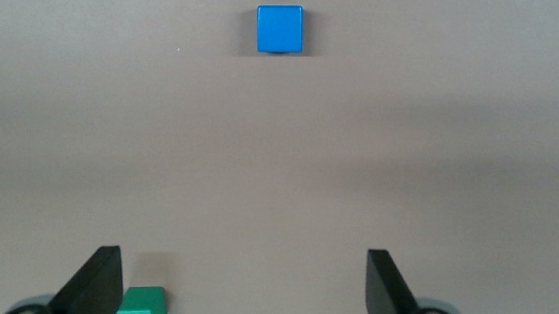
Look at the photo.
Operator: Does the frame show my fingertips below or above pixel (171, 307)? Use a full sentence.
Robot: The fingertips appear above pixel (171, 307) in the frame.
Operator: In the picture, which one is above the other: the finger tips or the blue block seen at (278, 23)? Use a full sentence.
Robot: In the picture, the blue block seen at (278, 23) is above the finger tips.
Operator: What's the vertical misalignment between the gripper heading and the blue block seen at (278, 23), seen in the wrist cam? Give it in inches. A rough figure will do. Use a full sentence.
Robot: Aligning the fingers with the blue block seen at (278, 23), as seen in the wrist camera, takes a vertical move of 5 in up.
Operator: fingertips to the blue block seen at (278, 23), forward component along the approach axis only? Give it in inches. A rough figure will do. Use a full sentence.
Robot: Measured along the approach axis, the fingertips are short of the blue block seen at (278, 23) by 12 in.
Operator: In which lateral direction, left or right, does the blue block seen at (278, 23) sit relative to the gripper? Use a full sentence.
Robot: Relative to the end effector, the blue block seen at (278, 23) falls on the right.
